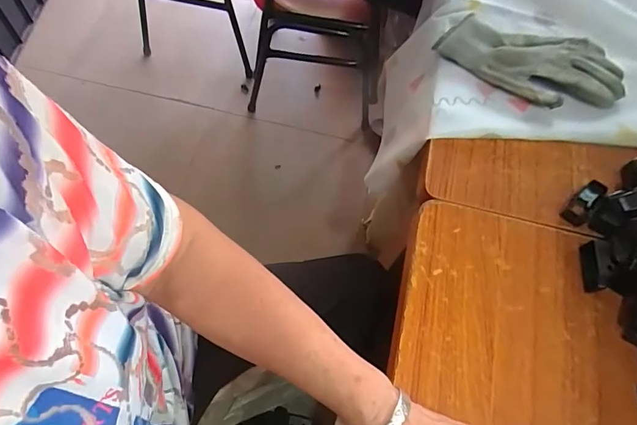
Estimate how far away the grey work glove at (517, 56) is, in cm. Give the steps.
Opposite edges: (433, 45), (624, 87)
Actual size ≈ 24.1 cm
Size in pixels = √((624 − 433)² + (87 − 45)²) = 196 px
Focal length ≈ 410 px
Depth = focal length × actual size ÷ size in pixels = 410 × 24.1 ÷ 196 = 50.4 cm
